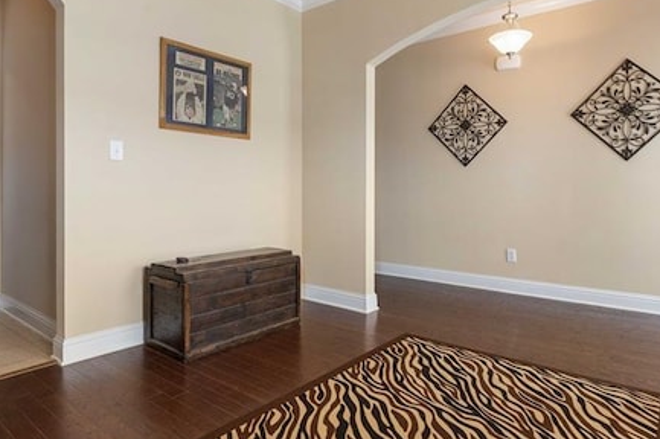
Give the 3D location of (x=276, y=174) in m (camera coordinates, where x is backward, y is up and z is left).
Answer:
(-3.81, 0.42, 0.49)

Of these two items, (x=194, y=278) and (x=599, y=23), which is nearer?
(x=194, y=278)

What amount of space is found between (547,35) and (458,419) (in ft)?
11.8

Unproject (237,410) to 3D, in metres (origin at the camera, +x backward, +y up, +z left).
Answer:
(-2.00, -0.88, 0.43)

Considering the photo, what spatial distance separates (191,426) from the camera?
1.88m

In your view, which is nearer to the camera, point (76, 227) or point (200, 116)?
point (76, 227)

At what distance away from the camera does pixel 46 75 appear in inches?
114

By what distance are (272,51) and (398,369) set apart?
9.29ft

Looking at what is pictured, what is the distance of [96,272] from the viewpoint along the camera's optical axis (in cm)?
264

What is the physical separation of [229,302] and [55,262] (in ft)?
3.92

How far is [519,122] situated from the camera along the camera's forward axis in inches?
159

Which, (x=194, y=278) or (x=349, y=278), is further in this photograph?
(x=349, y=278)

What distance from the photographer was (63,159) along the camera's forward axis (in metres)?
2.46

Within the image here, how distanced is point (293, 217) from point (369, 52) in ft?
5.40

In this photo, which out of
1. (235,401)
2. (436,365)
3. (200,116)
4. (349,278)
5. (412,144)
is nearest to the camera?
(235,401)

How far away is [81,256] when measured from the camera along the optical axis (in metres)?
2.57

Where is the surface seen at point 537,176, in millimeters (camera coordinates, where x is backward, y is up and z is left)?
(-3969, 429, -2008)

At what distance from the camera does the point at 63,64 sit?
241 centimetres

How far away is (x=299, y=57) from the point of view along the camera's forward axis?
154 inches

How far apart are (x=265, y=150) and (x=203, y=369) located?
193 cm

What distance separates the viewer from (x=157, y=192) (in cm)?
291

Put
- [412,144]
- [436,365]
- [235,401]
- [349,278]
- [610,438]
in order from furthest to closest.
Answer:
[412,144] > [349,278] > [436,365] > [235,401] > [610,438]

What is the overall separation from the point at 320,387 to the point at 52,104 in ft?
8.44
